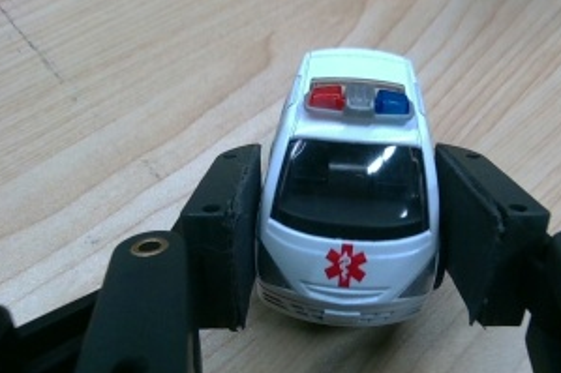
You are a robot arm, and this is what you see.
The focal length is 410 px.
Estimate the small white toy ambulance car's real width, not how big it looks in the image. Report lengths in inches. 1.4 inches, roughly.
I'd like the distance from the camera to the small white toy ambulance car. Report lengths in inches. About 3.4 inches.
